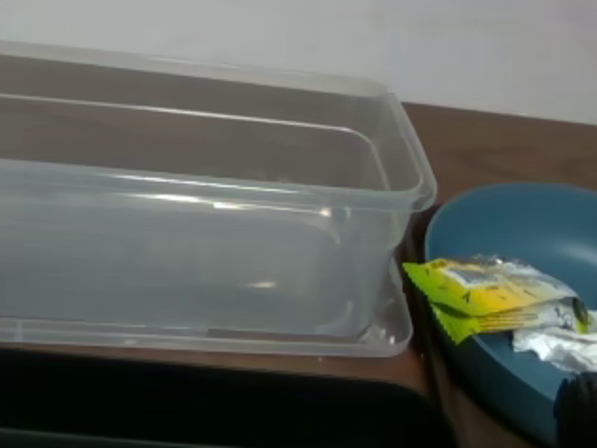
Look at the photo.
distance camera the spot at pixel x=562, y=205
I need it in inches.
That's 16.0 in.
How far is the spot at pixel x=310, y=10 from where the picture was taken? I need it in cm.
Looks like 56.2 cm.
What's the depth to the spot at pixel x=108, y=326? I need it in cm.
About 31.9 cm from the camera.
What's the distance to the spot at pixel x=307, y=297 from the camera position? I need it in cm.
It's roughly 31.9 cm from the lens.
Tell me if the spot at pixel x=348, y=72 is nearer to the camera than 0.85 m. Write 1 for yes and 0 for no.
1
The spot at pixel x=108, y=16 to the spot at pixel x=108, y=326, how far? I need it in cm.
About 35.8 cm apart.
